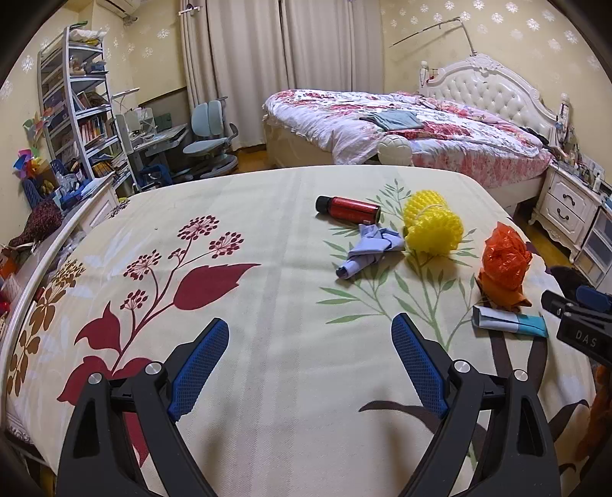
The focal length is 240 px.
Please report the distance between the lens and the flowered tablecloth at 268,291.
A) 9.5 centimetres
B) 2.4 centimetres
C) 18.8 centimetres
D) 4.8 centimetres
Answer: C
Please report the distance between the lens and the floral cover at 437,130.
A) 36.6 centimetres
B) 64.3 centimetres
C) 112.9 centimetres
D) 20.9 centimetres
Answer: B
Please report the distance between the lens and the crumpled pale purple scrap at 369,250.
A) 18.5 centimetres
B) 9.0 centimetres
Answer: A
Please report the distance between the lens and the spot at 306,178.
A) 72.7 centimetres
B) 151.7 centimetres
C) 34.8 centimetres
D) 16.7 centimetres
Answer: C
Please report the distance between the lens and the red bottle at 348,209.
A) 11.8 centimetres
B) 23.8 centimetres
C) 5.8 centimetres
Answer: B
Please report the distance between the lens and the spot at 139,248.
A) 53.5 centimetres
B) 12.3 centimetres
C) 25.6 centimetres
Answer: C
